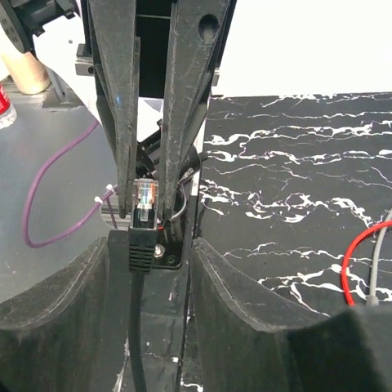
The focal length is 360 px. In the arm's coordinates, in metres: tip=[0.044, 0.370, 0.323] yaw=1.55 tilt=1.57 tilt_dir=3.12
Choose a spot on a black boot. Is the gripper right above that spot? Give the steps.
Black boot: at (141, 241)
Where the gripper would land: (137, 252)
Offset right in the image ≈ 0.002 m
Offset up in the image ≈ 0.004 m
Image right, in the arm's axes = (cos(yaw), sin(yaw)) = (cos(1.55), sin(1.55)) = (0.021, 1.000)
Image up, in the arm's axes = (-sin(yaw), cos(yaw)) = (-1.000, 0.021)
Move = offset right * image right + offset up * image up = 0.002 * (0.021, 1.000) + 0.004 * (-1.000, 0.021) = (-0.004, 0.002) m
Goal = tip + move = (0.044, 0.370) + (-0.004, 0.002) = (0.040, 0.372) m
Length of the move = sqrt((-0.004)^2 + 0.002^2) = 0.004 m
Lined up (within 0.02 m)? 0.004 < 0.02, so yes
